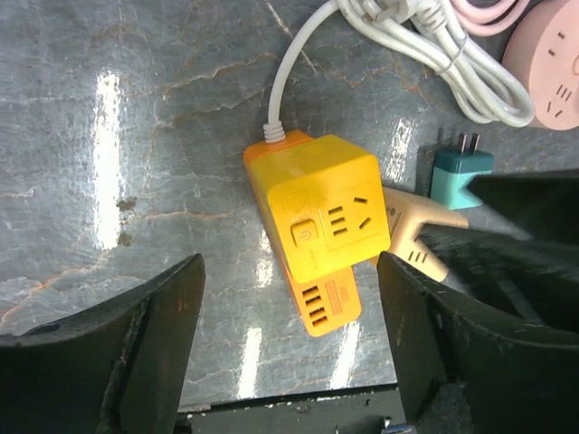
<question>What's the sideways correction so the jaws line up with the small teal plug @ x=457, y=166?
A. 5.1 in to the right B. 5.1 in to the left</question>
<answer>A. 5.1 in to the right</answer>
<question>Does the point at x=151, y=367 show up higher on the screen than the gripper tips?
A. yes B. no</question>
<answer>B. no</answer>
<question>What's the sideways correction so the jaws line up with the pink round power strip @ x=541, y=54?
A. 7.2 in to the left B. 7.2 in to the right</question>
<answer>B. 7.2 in to the right</answer>
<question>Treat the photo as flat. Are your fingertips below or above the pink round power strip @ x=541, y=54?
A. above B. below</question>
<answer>B. below</answer>
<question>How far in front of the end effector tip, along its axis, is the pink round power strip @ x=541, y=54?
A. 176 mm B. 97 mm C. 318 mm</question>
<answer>A. 176 mm</answer>
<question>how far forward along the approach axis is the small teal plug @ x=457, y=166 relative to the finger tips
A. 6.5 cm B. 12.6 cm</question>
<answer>B. 12.6 cm</answer>
